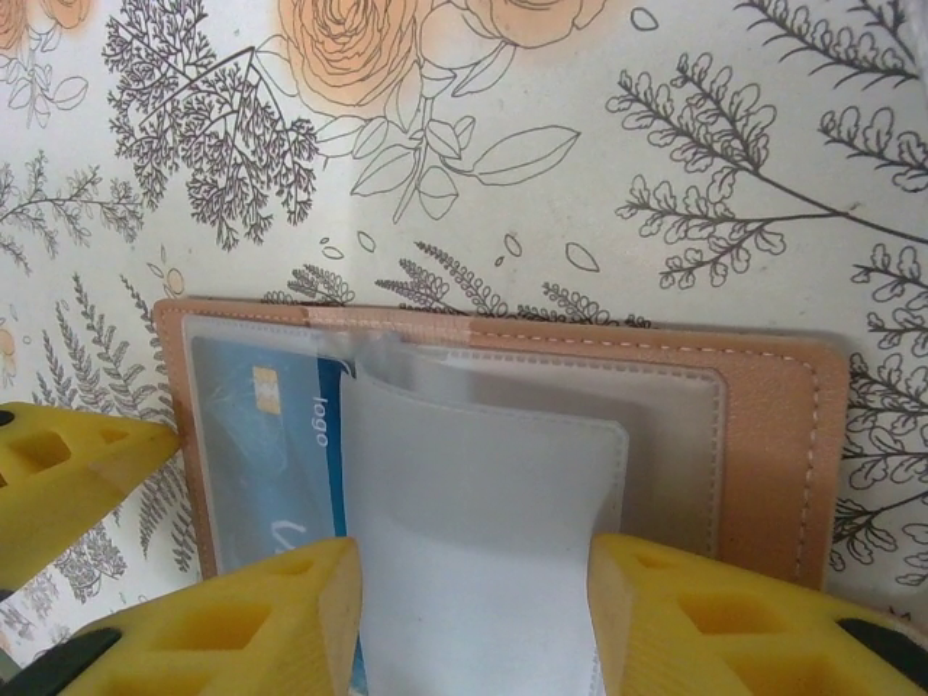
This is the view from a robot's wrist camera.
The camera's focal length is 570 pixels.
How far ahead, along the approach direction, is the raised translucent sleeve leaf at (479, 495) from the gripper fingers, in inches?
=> 0.6 inches
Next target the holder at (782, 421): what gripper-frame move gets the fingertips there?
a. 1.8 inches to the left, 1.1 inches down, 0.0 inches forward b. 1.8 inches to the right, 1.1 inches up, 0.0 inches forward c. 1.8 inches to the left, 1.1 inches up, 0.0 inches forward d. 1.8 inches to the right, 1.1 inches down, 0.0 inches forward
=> b
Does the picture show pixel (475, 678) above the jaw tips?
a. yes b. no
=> b
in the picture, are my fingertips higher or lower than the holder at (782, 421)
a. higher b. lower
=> b
